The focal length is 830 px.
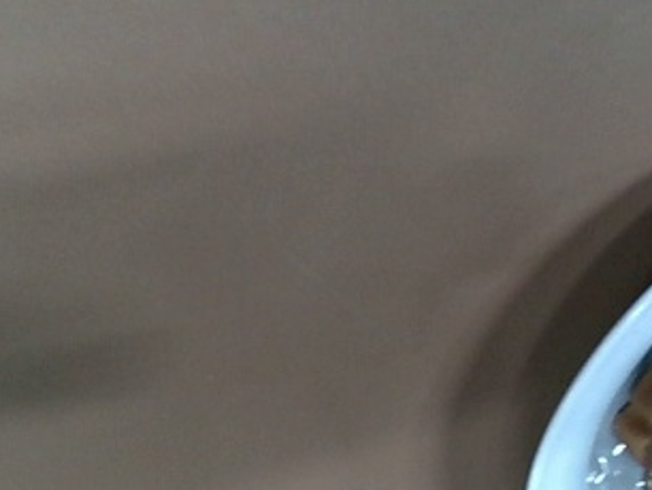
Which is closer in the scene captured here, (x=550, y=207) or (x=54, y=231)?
(x=54, y=231)

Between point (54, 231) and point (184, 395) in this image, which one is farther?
point (184, 395)

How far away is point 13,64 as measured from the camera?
7.02 inches

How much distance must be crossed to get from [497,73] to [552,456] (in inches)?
5.27

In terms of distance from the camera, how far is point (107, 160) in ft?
0.65

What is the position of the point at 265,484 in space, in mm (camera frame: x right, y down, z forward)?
(-20, 81, 277)

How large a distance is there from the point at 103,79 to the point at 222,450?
0.418ft

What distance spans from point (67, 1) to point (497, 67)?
111 millimetres

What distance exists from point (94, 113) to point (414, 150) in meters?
0.09

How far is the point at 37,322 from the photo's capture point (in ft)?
0.70

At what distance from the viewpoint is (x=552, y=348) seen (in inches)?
11.65

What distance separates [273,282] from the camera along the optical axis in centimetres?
23.4

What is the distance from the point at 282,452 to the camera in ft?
0.89

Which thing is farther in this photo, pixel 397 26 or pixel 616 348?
pixel 616 348

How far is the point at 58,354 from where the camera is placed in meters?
0.22

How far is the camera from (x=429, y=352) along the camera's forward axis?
273mm

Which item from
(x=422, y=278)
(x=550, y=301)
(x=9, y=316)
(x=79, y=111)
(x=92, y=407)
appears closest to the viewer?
(x=79, y=111)

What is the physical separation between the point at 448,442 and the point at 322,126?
14.4 cm

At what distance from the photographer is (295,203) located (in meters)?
0.22

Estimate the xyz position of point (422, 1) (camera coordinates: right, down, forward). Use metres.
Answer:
(0.024, -0.060, 0.205)

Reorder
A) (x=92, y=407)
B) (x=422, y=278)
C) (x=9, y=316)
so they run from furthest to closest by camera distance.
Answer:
(x=422, y=278) → (x=92, y=407) → (x=9, y=316)

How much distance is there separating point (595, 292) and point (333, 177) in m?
0.12

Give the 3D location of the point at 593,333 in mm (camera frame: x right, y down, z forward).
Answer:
(99, 33, 301)
